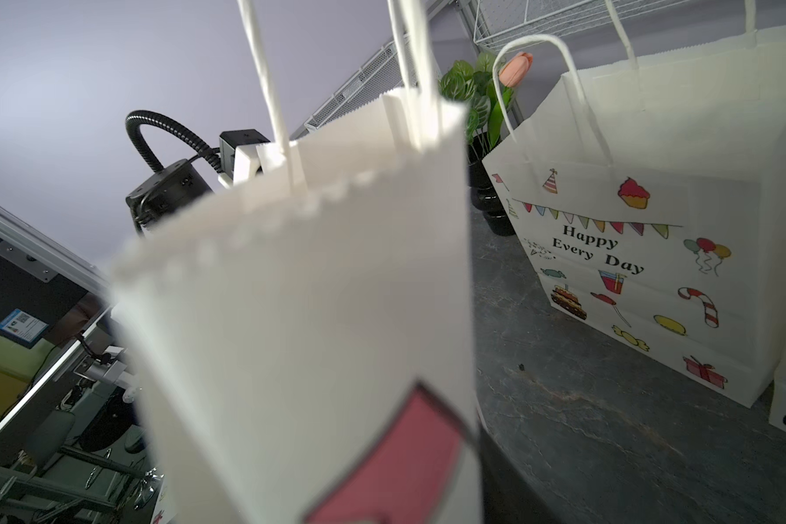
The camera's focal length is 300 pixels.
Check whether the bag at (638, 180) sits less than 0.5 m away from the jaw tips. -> Yes
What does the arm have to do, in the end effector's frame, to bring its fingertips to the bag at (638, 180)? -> Right 0.193 m, up 0.039 m, forward 0.151 m
